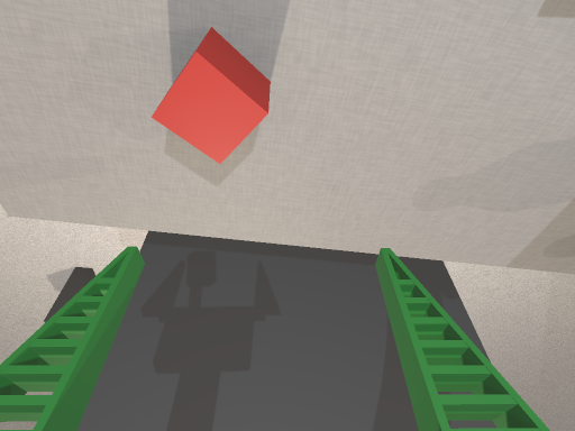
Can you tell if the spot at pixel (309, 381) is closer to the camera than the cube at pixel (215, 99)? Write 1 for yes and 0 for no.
0
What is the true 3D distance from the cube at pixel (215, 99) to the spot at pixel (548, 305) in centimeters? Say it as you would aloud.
Two hundred twelve centimetres
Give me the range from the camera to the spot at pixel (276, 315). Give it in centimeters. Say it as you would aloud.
Sixty-three centimetres
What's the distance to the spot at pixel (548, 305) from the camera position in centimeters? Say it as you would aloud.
One hundred sixty-three centimetres
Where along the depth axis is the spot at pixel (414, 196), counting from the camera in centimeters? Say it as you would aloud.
Twenty-seven centimetres
